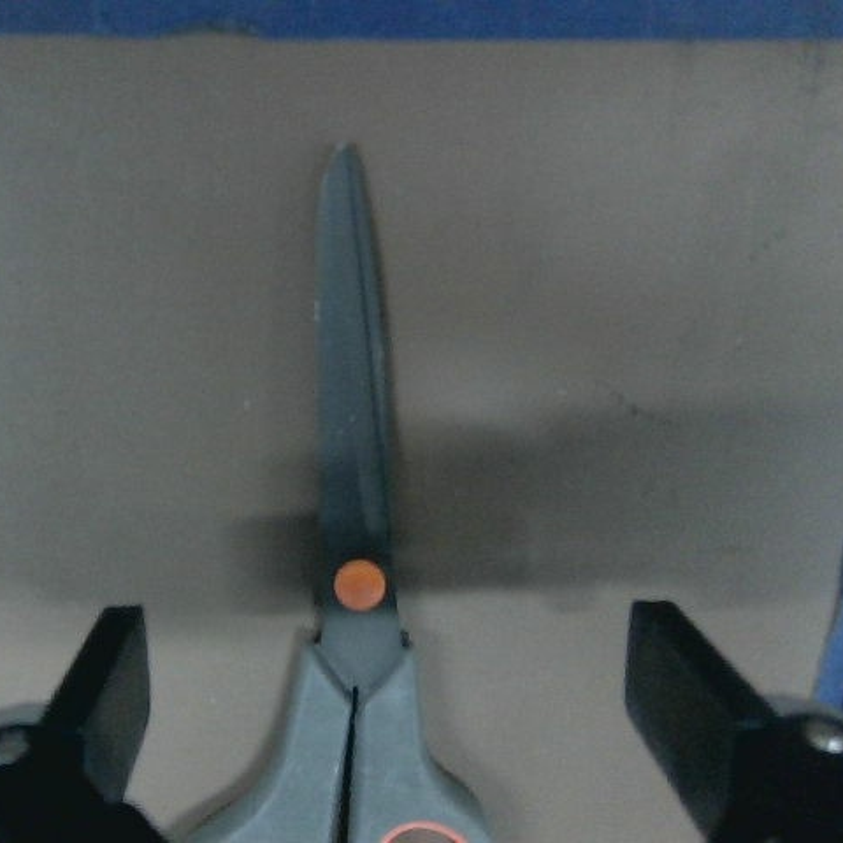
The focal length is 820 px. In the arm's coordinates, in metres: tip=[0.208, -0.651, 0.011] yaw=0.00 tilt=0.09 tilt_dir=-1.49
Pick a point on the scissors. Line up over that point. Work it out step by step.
Scissors: at (352, 777)
Spot straight below the gripper: (387, 616)
Offset right in the image ≈ -0.007 m
Offset up in the image ≈ -0.036 m
Image right, in the arm's axes = (cos(yaw), sin(yaw)) = (cos(0.00), sin(0.00)) = (1.000, 0.000)
Image up, in the arm's axes = (-sin(yaw), cos(yaw)) = (0.000, 1.000)
Move = offset right · image right + offset up · image up = -0.007 · (1.000, 0.000) + (-0.036) · (0.000, 1.000) = (-0.007, -0.036) m
Goal = tip + move = (0.208, -0.651) + (-0.007, -0.036) = (0.201, -0.687) m
Length of the move = √((-0.007)² + (-0.036)²) = 0.037 m
Lined up already (within 0.02 m)? 0.037 ≥ 0.02, so no
